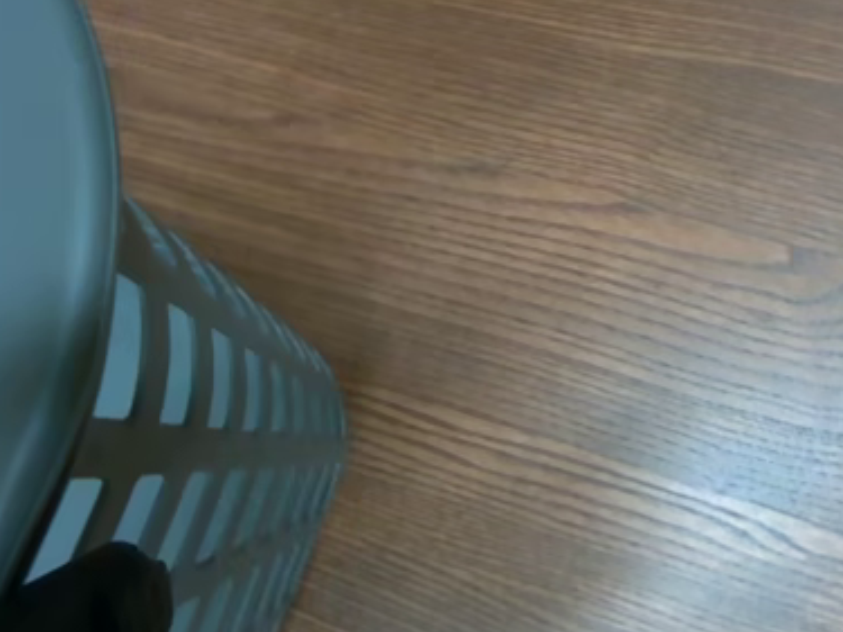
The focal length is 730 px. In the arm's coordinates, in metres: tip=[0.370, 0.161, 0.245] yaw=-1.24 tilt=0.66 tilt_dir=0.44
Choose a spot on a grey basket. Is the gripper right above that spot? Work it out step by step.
Grey basket: pixel (28, 349)
Going straight down, the gripper lands at: (553, 508)
Gap right in the image ~ -0.050 m
Gap up in the image ~ 0.028 m
Image right, in the arm's axes = (cos(yaw), sin(yaw)) = (cos(-1.24), sin(-1.24)) = (0.325, -0.946)
Image up, in the arm's axes = (-sin(yaw), cos(yaw)) = (0.946, 0.325)
Move = gap right * image right + gap up * image up = -0.050 * (0.325, -0.946) + 0.028 * (0.946, 0.325) = (0.010, 0.056) m
Goal = tip + move = (0.370, 0.161) + (0.010, 0.056) = (0.380, 0.217) m
Length of the move = sqrt(0.010**2 + 0.056**2) = 0.057 m
Lined up (within 0.02 m)? 0.057 >= 0.02, so no
